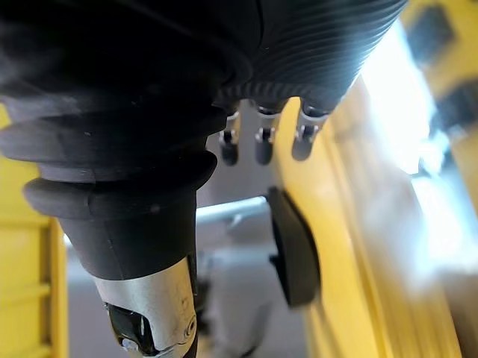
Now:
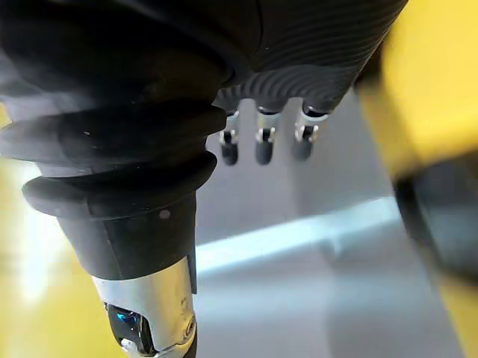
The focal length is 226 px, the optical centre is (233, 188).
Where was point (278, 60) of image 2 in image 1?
on the gripper
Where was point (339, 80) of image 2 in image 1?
on the gripper
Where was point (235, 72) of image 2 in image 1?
on the gripper
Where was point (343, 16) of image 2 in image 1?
on the gripper
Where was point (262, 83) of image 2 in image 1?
on the gripper
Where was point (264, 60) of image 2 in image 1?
on the gripper
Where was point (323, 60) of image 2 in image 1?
on the gripper
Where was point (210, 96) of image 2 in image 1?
on the gripper
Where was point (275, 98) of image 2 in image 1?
on the gripper
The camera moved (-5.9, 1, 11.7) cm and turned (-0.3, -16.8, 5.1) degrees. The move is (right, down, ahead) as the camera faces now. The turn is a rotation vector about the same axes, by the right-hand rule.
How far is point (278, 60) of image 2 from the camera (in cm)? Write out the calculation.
Same point in image 1: it moves with the camera, so can't triangulate
Estimated depth ≈ 7.4 cm
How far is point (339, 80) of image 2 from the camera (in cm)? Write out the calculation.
Same point in image 1: it moves with the camera, so can't triangulate
Estimated depth ≈ 9.2 cm
